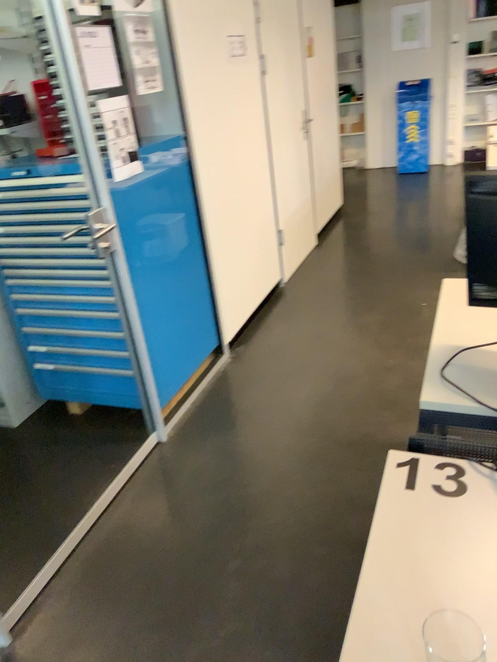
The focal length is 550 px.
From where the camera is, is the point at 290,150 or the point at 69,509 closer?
the point at 69,509

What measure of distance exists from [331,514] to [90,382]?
1.37 metres

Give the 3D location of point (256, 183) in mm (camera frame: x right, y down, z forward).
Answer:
(57, -894, 3504)

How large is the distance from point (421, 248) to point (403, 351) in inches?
70.4

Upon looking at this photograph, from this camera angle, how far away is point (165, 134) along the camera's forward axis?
2.67 m

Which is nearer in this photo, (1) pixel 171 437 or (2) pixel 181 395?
(1) pixel 171 437

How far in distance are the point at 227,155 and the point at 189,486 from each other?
5.99ft

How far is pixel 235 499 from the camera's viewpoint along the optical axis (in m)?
2.14

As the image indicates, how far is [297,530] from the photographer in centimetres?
195

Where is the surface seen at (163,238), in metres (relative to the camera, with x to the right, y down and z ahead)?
(-0.39, -0.40, 2.53)

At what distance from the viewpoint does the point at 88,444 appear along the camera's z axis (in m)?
2.59

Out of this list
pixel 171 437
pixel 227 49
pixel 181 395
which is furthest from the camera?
pixel 227 49

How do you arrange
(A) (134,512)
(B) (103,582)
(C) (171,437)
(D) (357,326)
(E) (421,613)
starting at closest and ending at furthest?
(E) (421,613)
(B) (103,582)
(A) (134,512)
(C) (171,437)
(D) (357,326)

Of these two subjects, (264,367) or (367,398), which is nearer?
(367,398)

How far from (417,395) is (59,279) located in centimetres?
176

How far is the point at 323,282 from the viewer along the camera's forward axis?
4.09 m

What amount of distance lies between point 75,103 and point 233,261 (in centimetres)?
143

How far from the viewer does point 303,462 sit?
229cm

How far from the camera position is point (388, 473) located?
1.11 meters

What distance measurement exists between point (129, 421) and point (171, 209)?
1.06m

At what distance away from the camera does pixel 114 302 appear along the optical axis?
2420 mm

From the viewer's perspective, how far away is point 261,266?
3.68 meters

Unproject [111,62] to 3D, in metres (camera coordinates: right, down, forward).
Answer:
(-0.51, -0.98, 2.06)
